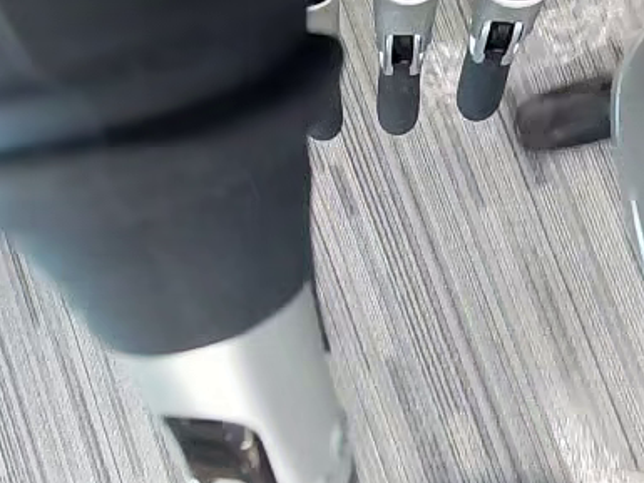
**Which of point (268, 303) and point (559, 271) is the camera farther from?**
point (559, 271)

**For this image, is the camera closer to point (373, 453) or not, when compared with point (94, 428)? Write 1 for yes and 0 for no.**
1

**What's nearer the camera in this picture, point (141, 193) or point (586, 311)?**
point (141, 193)

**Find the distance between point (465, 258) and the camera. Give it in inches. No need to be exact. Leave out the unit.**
22

